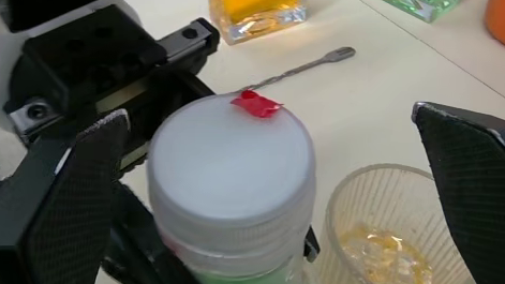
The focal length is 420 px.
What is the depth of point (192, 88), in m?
0.15
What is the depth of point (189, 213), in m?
0.09
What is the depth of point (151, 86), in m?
0.14
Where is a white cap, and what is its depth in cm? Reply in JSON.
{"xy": [232, 177], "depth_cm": 9.5}
